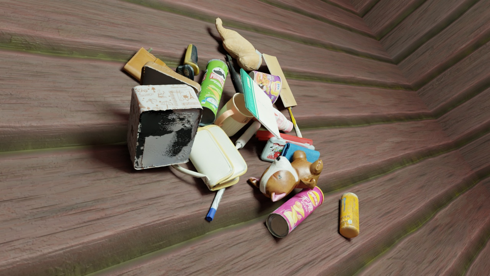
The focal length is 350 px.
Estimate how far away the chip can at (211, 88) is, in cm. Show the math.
Edges: (219, 59), (201, 126)
Real size across the line of sight ≈ 20.3 cm
Size in the image = √((219 - 201)² + (126 - 59)²) = 69 px
Depth = focal length · real size / size in the image = 350 · 20.3 / 69 = 103.0 cm
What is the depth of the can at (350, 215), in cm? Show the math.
Edges: (349, 192), (349, 238)
Real size across the line of sight ≈ 14.8 cm
Size in the image = 238 - 192 = 46 px
Depth = focal length · real size / size in the image = 350 · 14.8 / 46 = 112.6 cm
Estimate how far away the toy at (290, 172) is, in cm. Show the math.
Edges: (252, 184), (322, 160)
Real size across the line of sight ≈ 20.3 cm
Size in the image = √((322 - 252)² + (184 - 160)²) = 74 px
Depth = focal length · real size / size in the image = 350 · 20.3 / 74 = 96.0 cm
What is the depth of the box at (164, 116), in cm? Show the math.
Edges: (155, 62), (155, 167)
Real size across the line of sight ≈ 23.0 cm
Size in the image = 167 - 62 = 105 px
Depth = focal length · real size / size in the image = 350 · 23.0 / 105 = 76.7 cm
